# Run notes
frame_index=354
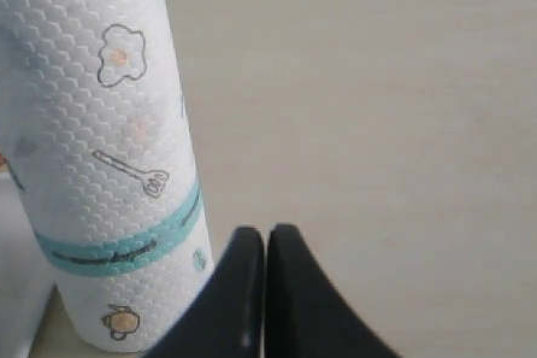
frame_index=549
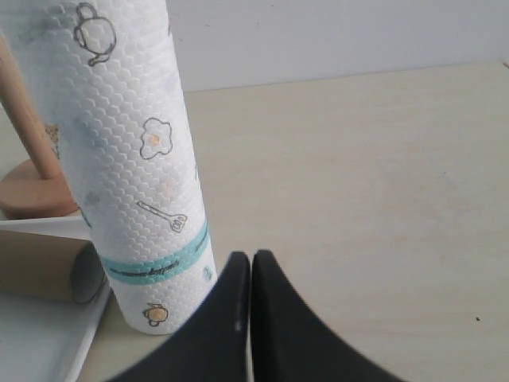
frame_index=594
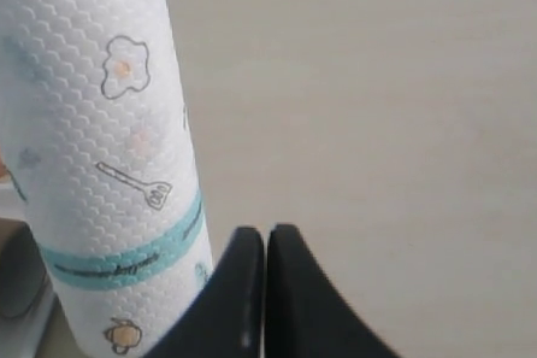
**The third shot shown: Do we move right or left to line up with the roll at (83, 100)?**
left

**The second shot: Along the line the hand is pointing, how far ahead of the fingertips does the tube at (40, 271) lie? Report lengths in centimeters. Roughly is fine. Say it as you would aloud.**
seventeen centimetres

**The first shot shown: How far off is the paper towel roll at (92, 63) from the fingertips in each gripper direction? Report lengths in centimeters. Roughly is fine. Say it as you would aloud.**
left: six centimetres, up: one centimetre, forward: ten centimetres

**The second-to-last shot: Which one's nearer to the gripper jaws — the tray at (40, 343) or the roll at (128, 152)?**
the roll

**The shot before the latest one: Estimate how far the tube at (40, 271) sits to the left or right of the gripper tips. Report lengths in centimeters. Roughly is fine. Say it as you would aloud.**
left: seventeen centimetres

